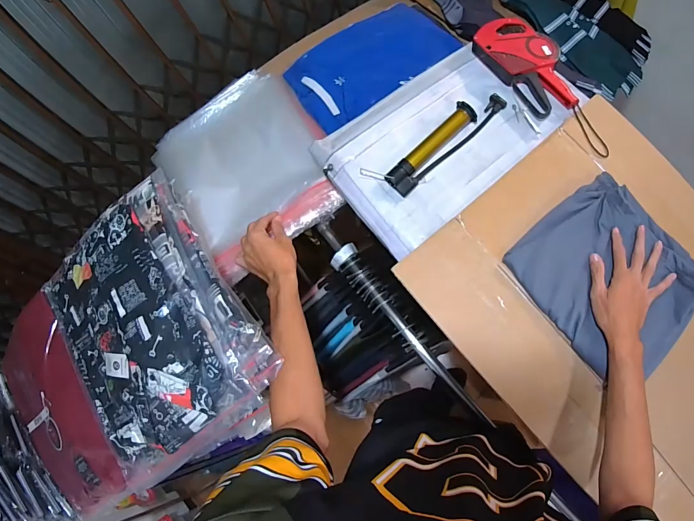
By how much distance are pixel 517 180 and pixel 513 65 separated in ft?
0.71

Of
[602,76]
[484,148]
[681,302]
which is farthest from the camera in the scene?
[602,76]

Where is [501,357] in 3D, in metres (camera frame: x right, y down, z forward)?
(0.218, 0.144, 0.524)

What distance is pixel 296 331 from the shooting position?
55.9 cm

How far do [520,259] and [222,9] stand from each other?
55.10 inches

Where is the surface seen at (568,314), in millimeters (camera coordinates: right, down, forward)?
(313, 84, 497)

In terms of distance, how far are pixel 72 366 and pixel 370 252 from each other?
2.012ft

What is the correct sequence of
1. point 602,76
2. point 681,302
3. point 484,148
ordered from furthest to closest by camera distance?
1. point 602,76
2. point 484,148
3. point 681,302

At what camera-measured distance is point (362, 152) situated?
0.63 meters

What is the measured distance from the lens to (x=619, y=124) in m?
0.54

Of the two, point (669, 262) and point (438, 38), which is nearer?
point (669, 262)

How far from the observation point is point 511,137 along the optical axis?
0.60 meters

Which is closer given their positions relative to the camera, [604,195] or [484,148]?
[604,195]

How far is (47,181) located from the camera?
4.553 ft

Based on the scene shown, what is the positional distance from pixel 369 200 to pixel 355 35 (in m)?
0.47

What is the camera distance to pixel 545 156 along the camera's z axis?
0.57 m

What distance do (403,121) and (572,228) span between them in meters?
0.34

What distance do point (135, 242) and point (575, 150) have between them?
2.380 ft

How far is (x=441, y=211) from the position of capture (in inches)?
23.44

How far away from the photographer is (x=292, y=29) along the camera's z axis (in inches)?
60.83

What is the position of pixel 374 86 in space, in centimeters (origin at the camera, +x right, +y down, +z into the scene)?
(5.2, -35.7, 75.4)

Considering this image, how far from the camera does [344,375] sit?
2.868 ft

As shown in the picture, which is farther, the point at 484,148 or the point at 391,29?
the point at 391,29
